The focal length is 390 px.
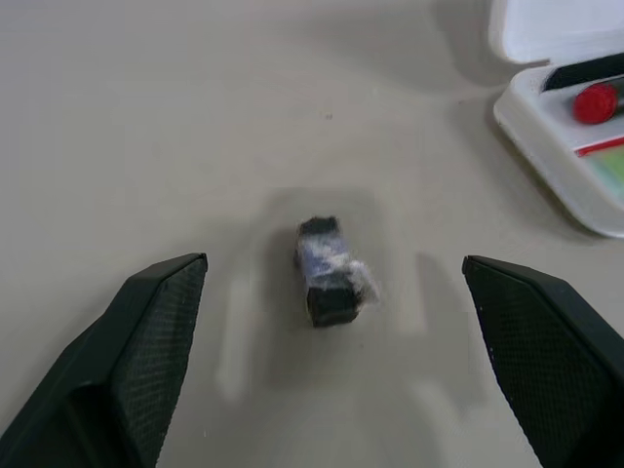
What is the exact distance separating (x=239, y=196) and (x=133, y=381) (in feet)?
0.302

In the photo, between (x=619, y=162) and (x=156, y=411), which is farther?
(x=619, y=162)

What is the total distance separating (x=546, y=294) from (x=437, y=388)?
0.177ft

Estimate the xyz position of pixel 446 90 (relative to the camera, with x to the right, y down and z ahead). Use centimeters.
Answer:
(6.3, -6.9, 18.0)

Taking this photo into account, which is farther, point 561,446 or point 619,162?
point 619,162

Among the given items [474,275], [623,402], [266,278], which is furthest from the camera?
[266,278]

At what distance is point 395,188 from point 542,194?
0.059 metres

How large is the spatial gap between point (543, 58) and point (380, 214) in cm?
12.0

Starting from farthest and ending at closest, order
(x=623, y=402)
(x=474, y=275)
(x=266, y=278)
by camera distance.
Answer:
(x=266, y=278)
(x=474, y=275)
(x=623, y=402)

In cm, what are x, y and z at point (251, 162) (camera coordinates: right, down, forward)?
(-2.4, -2.9, 15.4)

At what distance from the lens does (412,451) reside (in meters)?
0.105

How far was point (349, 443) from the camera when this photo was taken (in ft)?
0.344

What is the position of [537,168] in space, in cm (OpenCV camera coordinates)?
(9.2, -2.8, 15.5)

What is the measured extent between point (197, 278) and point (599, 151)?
0.157 metres

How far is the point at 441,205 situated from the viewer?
0.147m

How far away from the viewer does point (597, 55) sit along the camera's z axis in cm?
17.4

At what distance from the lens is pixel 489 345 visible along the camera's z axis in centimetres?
9.0

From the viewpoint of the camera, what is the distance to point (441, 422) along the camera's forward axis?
0.108 metres

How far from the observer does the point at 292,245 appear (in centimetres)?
13.6

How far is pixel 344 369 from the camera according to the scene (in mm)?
115

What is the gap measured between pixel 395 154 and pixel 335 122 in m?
0.030

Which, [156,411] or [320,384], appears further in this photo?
[320,384]

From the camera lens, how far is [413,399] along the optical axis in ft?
0.365
